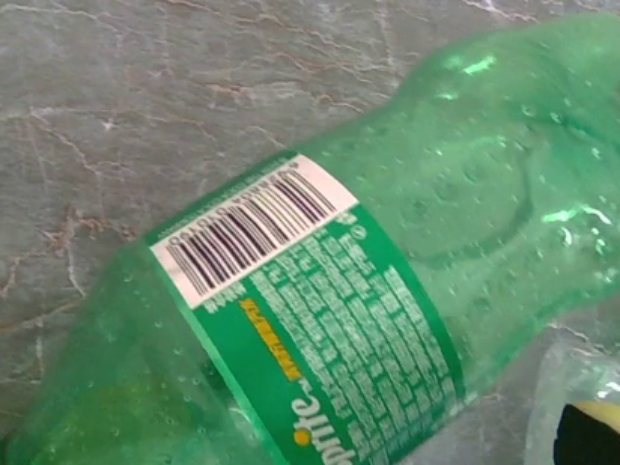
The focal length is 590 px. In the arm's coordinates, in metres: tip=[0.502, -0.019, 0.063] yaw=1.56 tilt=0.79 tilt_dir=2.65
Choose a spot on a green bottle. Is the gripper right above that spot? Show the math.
Green bottle: at (268, 349)
Going straight down, the gripper lands at: (263, 435)
Offset right in the image: about -0.005 m
Offset up in the image: about 0.013 m
Image right, in the arm's axes = (cos(yaw), sin(yaw)) = (cos(1.56), sin(1.56)) = (0.011, 1.000)
Image up, in the arm's axes = (-sin(yaw), cos(yaw)) = (-1.000, 0.011)
Move = offset right * image right + offset up * image up = -0.005 * (0.011, 1.000) + 0.013 * (-1.000, 0.011) = (-0.013, -0.005) m
New position = tip + move = (0.502, -0.019) + (-0.013, -0.005) = (0.489, -0.024) m
Distance to move = sqrt((-0.013)^2 + (-0.005)^2) = 0.014 m
Lined up (within 0.02 m)? 0.014 < 0.02, so yes
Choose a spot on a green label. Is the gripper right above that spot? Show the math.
Green label: at (321, 328)
Going straight down, the gripper lands at: (263, 435)
Offset right in the image: about 0.002 m
Offset up in the image: about 0.016 m
Image right, in the arm's axes = (cos(yaw), sin(yaw)) = (cos(1.56), sin(1.56)) = (0.011, 1.000)
Image up, in the arm's axes = (-sin(yaw), cos(yaw)) = (-1.000, 0.011)
Move = offset right * image right + offset up * image up = 0.002 * (0.011, 1.000) + 0.016 * (-1.000, 0.011) = (-0.016, 0.002) m
New position = tip + move = (0.502, -0.019) + (-0.016, 0.002) = (0.486, -0.017) m
Distance to move = sqrt((-0.016)^2 + 0.002^2) = 0.016 m
Lined up (within 0.02 m)? 0.016 < 0.02, so yes
